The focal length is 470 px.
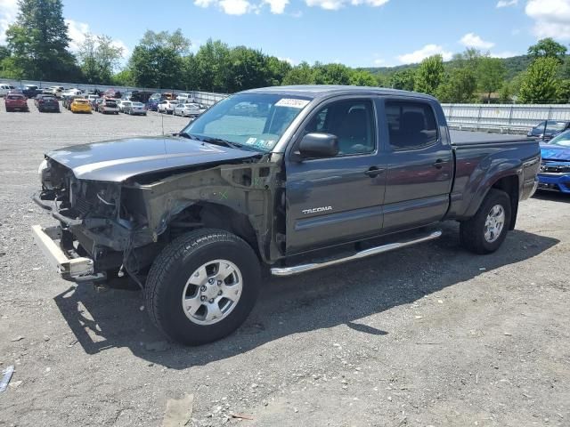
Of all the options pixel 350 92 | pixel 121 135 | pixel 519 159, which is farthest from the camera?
pixel 121 135

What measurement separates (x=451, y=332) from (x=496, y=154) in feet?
9.50

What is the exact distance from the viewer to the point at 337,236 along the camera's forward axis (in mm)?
4547

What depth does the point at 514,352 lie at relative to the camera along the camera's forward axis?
153 inches

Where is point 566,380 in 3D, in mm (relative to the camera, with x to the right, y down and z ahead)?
(2089, 1237, 3516)

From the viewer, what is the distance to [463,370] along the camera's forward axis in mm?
3584

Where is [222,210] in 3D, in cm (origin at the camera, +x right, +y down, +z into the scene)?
(-53, -3, 401)

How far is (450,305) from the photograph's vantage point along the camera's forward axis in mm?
4750

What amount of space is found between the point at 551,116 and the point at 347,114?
1256 inches

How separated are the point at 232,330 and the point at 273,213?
3.40ft

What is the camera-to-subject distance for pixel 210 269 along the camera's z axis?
375 cm

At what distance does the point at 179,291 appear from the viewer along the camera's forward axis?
3.51 meters

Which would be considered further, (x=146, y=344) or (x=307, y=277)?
(x=307, y=277)

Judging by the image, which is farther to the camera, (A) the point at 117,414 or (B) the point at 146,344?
(B) the point at 146,344

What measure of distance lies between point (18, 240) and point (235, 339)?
362 centimetres

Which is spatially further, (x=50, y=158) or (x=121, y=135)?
(x=121, y=135)

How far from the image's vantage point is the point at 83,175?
3.46 m

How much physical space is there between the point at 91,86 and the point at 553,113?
226 feet

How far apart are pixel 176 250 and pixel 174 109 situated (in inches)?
1862

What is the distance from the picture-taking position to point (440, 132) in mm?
5488

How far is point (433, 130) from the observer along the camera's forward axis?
5.45m

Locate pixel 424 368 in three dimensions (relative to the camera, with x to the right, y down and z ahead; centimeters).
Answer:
(105, 117, 358)

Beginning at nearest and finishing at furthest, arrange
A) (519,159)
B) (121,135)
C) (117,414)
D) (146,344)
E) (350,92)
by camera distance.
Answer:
1. (117,414)
2. (146,344)
3. (350,92)
4. (519,159)
5. (121,135)
